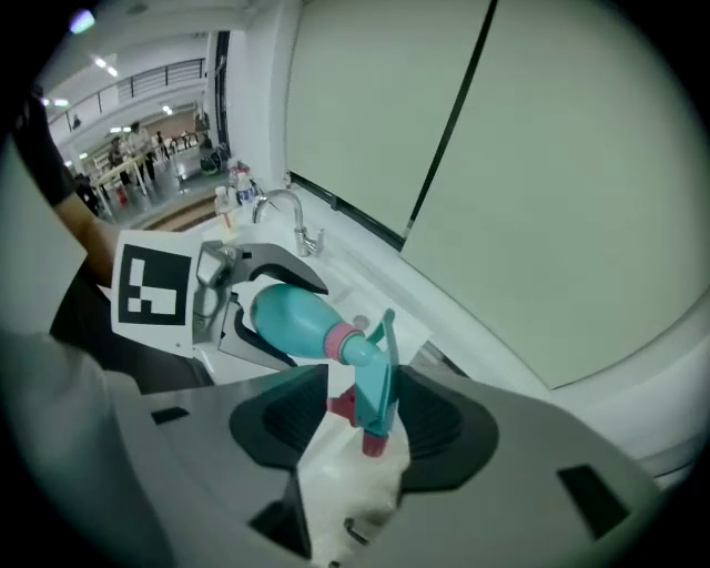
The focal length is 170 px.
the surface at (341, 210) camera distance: 169 cm
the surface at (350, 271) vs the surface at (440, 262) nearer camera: The surface at (350, 271)
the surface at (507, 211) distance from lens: 67 cm
